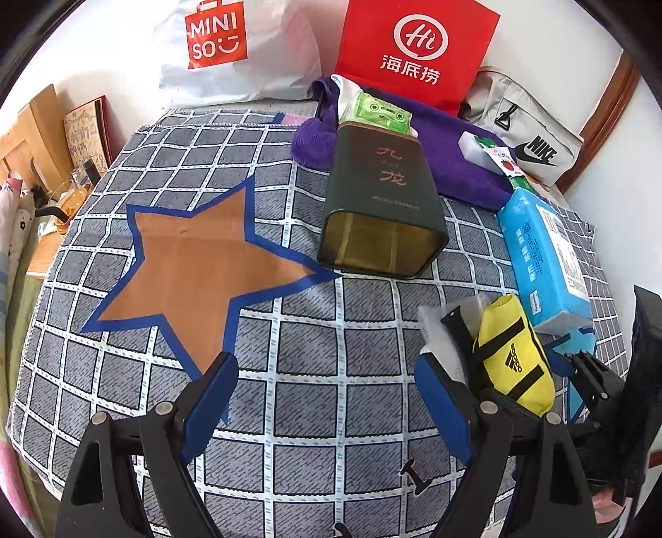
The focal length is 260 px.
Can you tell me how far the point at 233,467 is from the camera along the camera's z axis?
0.381 feet

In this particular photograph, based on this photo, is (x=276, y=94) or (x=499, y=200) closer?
(x=499, y=200)

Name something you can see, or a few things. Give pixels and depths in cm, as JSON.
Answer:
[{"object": "purple towel", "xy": [441, 152], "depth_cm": 30.3}, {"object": "dark green tin", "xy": [381, 207], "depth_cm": 14.1}]

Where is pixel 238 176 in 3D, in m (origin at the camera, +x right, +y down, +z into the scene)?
(-0.085, -0.107, 0.217)

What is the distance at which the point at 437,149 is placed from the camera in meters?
0.303

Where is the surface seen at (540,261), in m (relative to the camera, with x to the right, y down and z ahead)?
(0.211, -0.026, 0.185)

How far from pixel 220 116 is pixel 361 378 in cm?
34.7

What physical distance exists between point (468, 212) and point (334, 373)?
23.5 cm

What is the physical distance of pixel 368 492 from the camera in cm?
12.0

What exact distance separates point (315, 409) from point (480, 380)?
0.391 ft

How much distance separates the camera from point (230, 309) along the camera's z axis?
0.524 ft

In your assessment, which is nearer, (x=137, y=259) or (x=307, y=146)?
(x=137, y=259)

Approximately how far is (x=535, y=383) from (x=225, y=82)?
1.587ft

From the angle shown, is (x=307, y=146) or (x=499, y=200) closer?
(x=307, y=146)

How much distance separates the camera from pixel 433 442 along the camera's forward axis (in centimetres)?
14.1

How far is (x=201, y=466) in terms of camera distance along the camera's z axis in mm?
112

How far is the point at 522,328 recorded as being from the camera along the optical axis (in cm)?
16.7

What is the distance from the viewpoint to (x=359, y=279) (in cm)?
18.8
